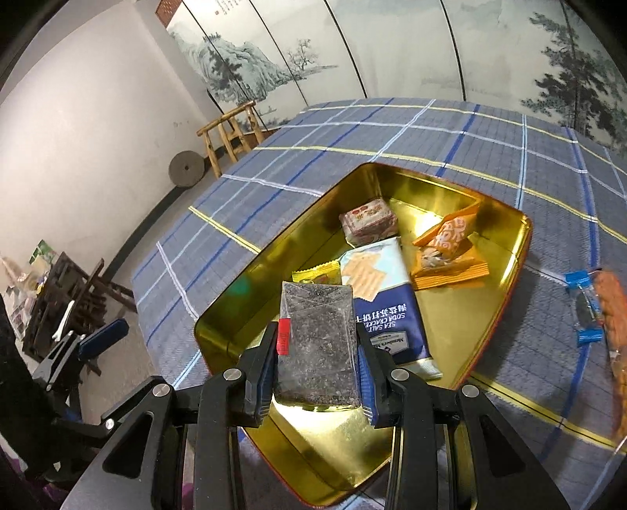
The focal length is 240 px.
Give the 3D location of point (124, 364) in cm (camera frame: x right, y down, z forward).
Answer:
(-142.2, 73.8, 127.8)

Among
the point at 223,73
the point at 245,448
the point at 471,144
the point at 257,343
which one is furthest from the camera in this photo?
the point at 223,73

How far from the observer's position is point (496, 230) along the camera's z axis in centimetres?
15.8

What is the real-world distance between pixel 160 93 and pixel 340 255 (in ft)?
10.354

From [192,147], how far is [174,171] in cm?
39.9

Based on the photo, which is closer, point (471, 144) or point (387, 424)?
point (387, 424)

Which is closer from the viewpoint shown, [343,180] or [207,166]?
[343,180]

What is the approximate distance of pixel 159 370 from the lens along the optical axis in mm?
234

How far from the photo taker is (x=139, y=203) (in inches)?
90.59

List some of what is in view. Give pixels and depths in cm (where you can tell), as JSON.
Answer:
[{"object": "pink square pack", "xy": [368, 222], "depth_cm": 21.1}, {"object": "orange pack", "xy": [615, 314]}, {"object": "soda cracker pack", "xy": [376, 271], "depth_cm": 18.8}, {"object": "blue-ended candy", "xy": [584, 310]}]

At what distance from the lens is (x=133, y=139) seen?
6.218ft

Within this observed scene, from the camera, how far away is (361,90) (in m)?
0.948

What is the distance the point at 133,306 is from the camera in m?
1.395

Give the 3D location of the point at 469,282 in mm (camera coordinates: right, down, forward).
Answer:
(124, 13, 165)

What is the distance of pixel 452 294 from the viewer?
167mm

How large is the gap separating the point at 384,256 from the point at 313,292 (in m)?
0.095

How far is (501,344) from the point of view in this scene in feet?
0.421

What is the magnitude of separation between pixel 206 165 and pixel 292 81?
2057 millimetres
